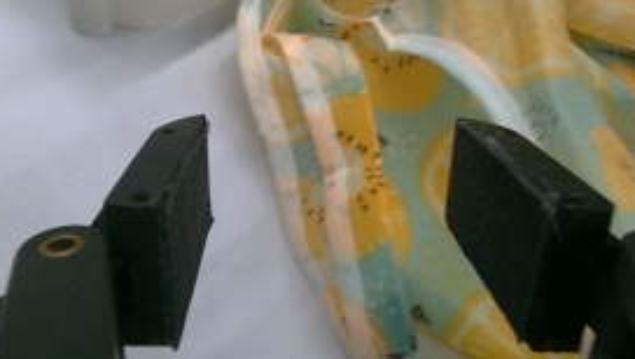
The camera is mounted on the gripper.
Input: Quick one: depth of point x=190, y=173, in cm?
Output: 8.7
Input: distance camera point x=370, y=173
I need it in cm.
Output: 14.7
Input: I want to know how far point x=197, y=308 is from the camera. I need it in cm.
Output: 14.4
